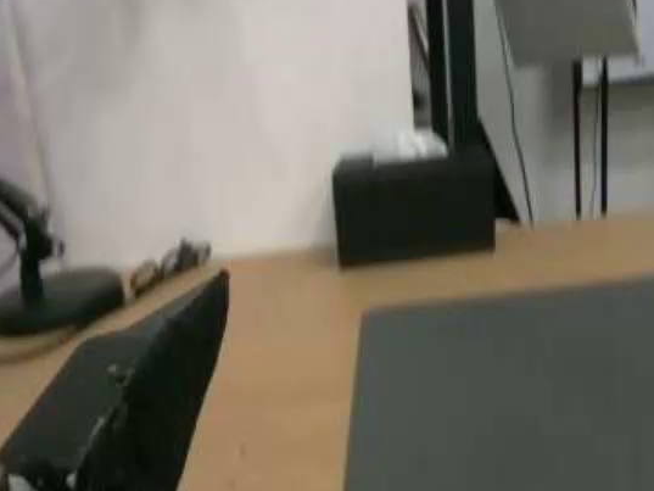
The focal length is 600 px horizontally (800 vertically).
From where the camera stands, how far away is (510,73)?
2.886 metres

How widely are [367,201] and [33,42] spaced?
505mm

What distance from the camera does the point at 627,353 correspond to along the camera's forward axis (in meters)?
0.441

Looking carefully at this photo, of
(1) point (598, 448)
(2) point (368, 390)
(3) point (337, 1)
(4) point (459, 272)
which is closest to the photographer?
(1) point (598, 448)

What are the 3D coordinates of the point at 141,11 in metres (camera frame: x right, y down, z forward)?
(-0.248, -0.238, 0.868)

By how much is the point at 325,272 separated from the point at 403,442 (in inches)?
15.23

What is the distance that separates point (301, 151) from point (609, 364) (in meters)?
0.535

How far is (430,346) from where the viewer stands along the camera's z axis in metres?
0.514

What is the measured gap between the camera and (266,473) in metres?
0.389

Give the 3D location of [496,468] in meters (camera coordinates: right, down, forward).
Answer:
(0.104, 0.102, 0.346)

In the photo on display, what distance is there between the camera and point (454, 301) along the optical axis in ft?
1.966

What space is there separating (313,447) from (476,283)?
301 mm

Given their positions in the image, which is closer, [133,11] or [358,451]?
[358,451]

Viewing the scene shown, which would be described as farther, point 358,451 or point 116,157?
point 116,157

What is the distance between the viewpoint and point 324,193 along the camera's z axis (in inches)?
34.50

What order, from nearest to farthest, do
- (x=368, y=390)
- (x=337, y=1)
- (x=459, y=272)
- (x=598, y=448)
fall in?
(x=598, y=448) < (x=368, y=390) < (x=459, y=272) < (x=337, y=1)

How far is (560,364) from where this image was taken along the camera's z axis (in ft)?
1.457

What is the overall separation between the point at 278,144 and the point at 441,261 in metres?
0.281

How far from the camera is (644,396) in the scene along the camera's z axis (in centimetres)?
38.4

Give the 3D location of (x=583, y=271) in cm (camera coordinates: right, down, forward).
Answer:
(28.6, 2.0, 62.7)

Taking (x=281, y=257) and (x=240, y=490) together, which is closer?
(x=240, y=490)

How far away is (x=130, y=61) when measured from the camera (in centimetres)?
88.1

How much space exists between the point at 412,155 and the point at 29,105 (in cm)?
52.9
